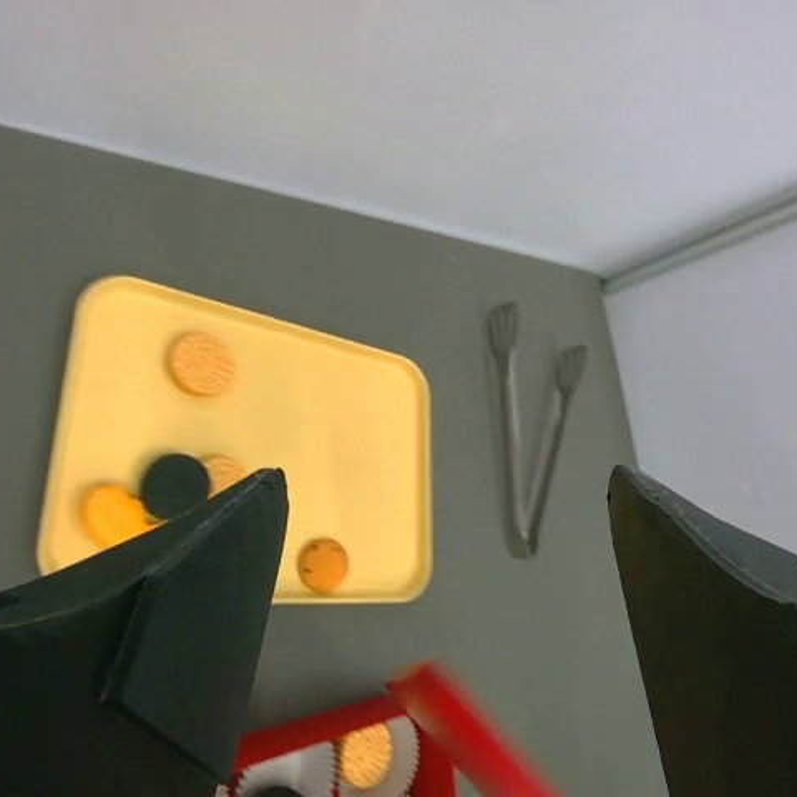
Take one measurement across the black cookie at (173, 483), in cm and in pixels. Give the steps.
Physical size ~ 4.5 cm
Opposite edges: (141, 500), (204, 468)
Apparent size = sqrt((204 - 141)**2 + (500 - 468)**2) = 71 px
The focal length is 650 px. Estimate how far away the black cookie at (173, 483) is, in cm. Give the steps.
Depth = focal length * physical size / apparent size = 650 * 4.5 / 71 = 41.2 cm
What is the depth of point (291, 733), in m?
0.43
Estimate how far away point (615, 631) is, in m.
0.75
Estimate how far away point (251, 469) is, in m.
0.49
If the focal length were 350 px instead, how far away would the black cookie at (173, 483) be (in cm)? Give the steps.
Depth = focal length * physical size / apparent size = 350 * 4.5 / 71 = 22.2 cm
